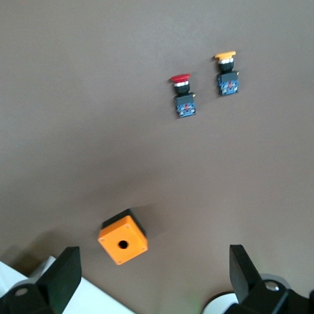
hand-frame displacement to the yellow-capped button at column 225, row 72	4.7 inches right / 7.3 inches up / 13.5 inches forward.
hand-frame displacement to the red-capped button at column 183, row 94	1.4 inches right / 5.6 inches up / 13.3 inches forward.
